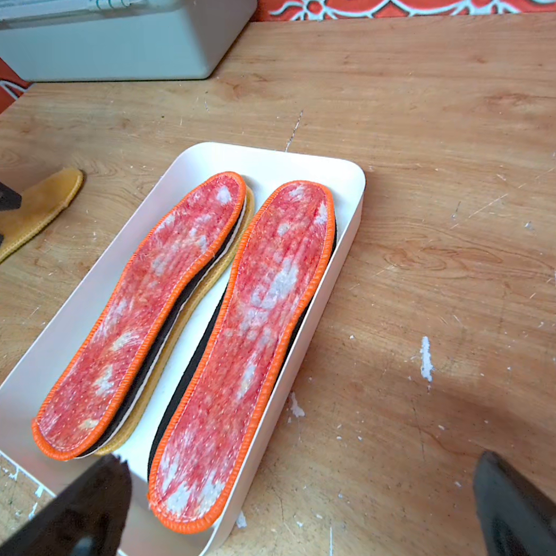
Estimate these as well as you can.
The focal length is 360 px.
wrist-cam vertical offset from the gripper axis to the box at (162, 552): down 5.7 inches
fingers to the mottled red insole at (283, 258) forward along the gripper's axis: 7.1 inches
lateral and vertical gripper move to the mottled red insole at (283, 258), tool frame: left 0.5 inches, then down 1.0 inches
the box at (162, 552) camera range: 8.2 inches
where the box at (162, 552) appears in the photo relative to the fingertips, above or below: below
